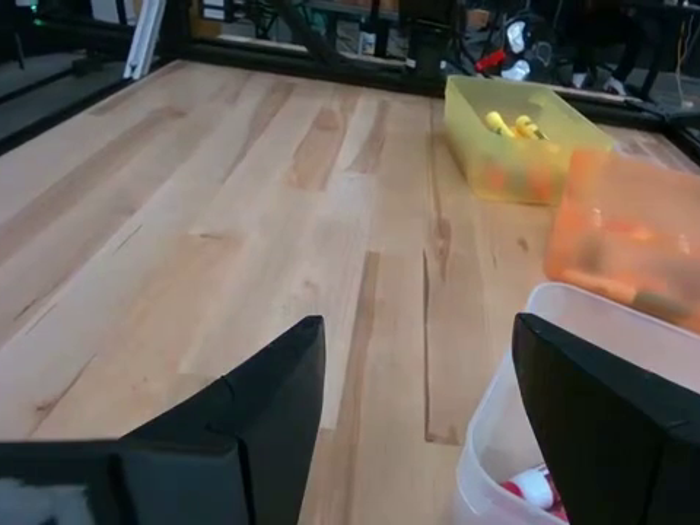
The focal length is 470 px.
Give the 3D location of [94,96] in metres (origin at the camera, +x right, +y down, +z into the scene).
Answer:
(-0.288, -0.187, 0.555)

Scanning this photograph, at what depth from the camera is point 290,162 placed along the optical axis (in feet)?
1.535

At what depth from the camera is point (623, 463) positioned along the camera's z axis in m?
0.065

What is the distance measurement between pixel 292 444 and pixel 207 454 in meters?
0.031

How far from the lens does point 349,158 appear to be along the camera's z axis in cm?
49.1

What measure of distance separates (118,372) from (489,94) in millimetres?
496

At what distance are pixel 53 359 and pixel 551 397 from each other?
0.849ft

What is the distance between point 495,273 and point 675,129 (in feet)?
1.664

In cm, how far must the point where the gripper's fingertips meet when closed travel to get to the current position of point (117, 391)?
19.6

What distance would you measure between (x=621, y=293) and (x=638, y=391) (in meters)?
0.305

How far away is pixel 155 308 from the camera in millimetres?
292

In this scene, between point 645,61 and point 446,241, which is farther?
point 645,61

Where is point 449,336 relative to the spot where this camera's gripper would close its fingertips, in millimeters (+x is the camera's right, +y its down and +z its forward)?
(45, 28, 187)

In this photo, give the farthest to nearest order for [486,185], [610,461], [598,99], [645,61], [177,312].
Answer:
1. [645,61]
2. [598,99]
3. [486,185]
4. [177,312]
5. [610,461]

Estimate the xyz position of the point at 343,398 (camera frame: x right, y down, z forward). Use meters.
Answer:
(-0.003, 0.072, 0.251)

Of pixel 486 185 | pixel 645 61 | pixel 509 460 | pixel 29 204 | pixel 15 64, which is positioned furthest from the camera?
pixel 645 61

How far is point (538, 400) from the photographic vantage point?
92 mm

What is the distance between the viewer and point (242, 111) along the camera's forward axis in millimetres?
567

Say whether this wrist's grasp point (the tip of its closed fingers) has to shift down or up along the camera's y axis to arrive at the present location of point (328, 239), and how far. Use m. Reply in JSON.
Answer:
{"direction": "up", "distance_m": 0.036}

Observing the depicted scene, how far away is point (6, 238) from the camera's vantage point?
33.2cm

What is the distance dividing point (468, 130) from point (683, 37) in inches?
199.67

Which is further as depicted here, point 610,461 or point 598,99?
point 598,99

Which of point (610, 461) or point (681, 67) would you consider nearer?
point (610, 461)

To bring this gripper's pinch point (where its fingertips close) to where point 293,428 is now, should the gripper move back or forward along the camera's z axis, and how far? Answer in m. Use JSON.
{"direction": "back", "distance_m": 0.029}

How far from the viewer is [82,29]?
709 millimetres

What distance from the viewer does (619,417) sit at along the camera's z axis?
0.066 metres

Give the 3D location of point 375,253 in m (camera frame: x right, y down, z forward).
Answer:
(0.020, -0.007, 0.360)
